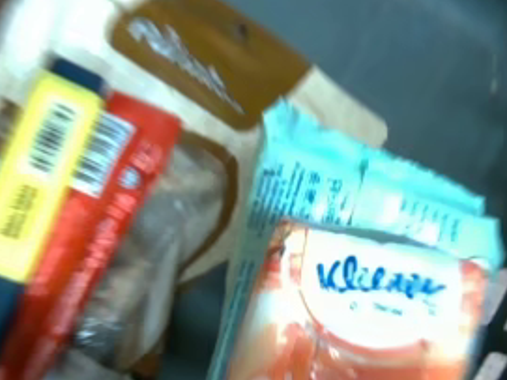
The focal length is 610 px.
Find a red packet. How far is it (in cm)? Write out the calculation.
Pixel: (137, 131)
Edge pixels: (48, 243), (104, 270)
Apparent size = sqrt((104 - 48)**2 + (270 - 243)**2) = 62 px
True size ~ 2.2 cm
Depth = focal length * true size / apparent size = 610 * 2.2 / 62 = 21.6 cm
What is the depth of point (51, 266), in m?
0.219
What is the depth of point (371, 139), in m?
0.263
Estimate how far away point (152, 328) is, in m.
0.235
